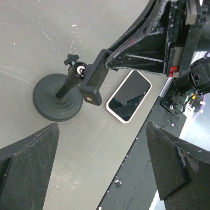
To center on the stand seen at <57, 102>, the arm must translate left.
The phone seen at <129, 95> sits 0.322 m from the gripper's fingertips.
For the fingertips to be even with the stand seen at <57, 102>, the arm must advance 0.167 m.
